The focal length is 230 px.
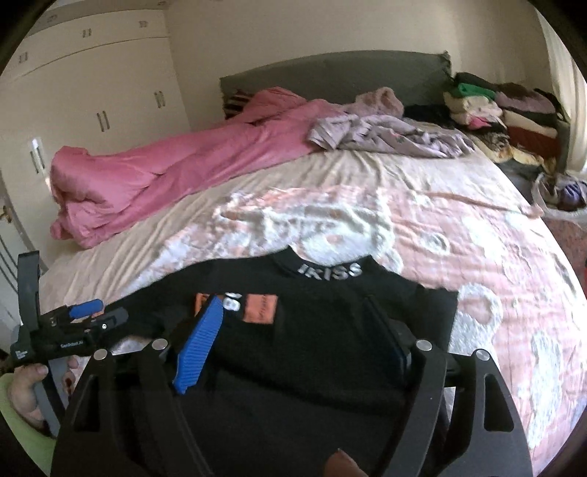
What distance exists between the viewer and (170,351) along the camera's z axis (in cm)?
6.8

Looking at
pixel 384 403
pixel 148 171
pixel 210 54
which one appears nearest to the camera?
pixel 384 403

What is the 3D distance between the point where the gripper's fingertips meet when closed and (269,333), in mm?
162

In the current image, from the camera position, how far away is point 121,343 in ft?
0.910

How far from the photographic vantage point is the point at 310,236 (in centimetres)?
42.6

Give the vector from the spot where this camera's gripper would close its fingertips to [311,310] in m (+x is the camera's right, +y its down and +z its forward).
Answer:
(0.025, 0.054, 0.156)

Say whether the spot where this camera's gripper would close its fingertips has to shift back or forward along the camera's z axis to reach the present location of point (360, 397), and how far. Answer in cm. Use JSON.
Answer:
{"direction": "forward", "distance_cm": 5.3}

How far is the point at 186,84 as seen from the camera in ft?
6.672

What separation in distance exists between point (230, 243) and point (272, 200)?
0.172 metres

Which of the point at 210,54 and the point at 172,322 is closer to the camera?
the point at 172,322

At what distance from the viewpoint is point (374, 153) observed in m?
0.780

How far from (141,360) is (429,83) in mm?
2072

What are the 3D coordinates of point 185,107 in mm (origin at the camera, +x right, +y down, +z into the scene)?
(-1344, -1681, 2257)

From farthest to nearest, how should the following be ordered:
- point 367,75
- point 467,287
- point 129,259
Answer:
point 367,75
point 129,259
point 467,287

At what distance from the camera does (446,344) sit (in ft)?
0.627

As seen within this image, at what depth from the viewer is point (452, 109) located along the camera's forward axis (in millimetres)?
1126

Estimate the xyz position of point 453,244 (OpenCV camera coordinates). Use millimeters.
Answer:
(298, 6, 338)

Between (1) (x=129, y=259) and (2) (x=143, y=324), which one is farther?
(1) (x=129, y=259)

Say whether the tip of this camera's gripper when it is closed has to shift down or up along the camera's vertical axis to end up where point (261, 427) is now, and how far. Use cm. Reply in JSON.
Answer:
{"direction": "down", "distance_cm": 15.4}

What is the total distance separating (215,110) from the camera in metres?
2.163

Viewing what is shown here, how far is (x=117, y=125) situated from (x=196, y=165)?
172.7 centimetres

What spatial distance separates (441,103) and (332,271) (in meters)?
1.848

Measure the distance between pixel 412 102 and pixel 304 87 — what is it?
0.893 metres

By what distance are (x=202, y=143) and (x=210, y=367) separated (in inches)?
40.36

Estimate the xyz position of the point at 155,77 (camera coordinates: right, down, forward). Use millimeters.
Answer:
(-1573, -1871, 1715)

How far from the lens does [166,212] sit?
0.721 m
